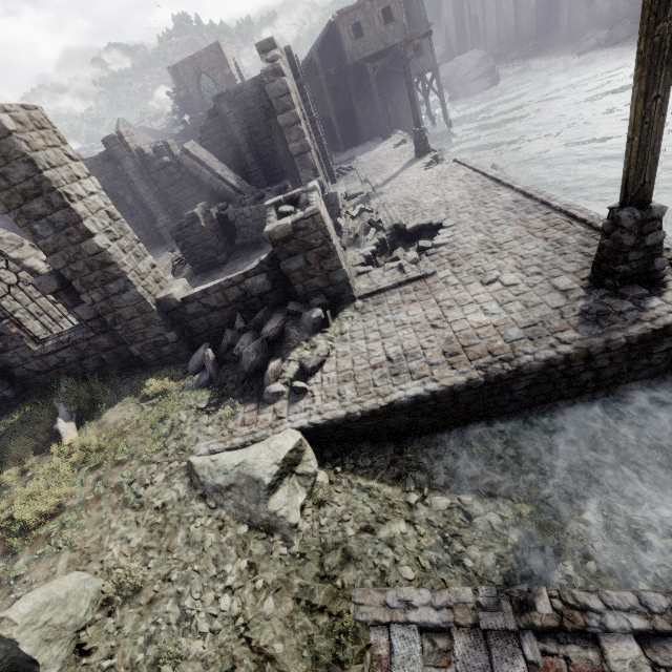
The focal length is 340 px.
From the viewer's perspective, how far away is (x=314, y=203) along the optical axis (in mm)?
7184

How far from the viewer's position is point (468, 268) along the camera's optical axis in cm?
779

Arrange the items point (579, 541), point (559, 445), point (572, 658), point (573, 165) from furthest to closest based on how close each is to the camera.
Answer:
1. point (573, 165)
2. point (559, 445)
3. point (579, 541)
4. point (572, 658)

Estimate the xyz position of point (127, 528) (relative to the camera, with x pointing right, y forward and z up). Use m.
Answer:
(-3.17, 5.11, -2.93)

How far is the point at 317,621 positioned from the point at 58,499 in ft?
15.7

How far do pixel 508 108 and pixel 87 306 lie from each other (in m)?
34.4

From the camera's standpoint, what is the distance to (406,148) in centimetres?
2048

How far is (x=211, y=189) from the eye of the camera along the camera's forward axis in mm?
20078

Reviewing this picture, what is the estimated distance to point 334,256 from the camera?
7645 mm

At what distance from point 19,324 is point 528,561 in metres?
12.3

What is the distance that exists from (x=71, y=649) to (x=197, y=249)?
11.2 m

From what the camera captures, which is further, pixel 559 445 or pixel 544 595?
pixel 559 445

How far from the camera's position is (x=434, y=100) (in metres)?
45.7

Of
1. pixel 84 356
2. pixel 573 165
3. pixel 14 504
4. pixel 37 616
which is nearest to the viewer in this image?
pixel 37 616

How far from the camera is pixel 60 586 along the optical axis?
13.2 feet

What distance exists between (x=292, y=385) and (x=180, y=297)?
4154 mm

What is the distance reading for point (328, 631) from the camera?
3791mm

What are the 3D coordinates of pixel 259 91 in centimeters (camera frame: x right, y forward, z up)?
(-489, 2158, 1568)

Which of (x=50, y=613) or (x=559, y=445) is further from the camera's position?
(x=559, y=445)

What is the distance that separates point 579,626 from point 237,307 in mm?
8092

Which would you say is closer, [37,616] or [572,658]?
[572,658]

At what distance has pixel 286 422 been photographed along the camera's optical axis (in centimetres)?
587

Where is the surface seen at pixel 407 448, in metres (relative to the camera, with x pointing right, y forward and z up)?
(1.23, 5.74, -1.93)
